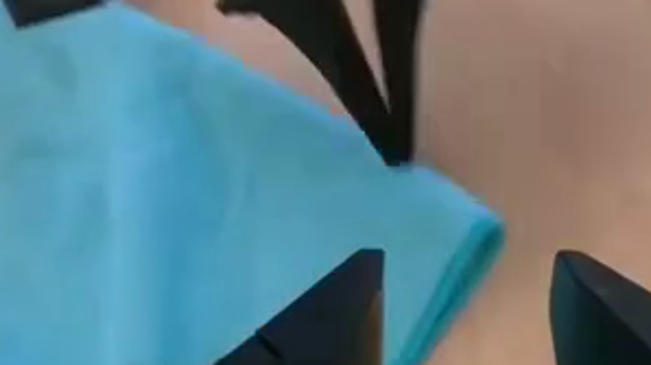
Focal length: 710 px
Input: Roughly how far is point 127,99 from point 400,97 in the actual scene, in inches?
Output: 5.9 in.
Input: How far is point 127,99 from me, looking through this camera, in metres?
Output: 0.327 m.
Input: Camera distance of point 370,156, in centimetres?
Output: 27.2 cm.
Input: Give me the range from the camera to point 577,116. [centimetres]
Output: 24.8 cm.
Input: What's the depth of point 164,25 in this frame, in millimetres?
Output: 337 mm.
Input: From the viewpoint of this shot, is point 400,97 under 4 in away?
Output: No.
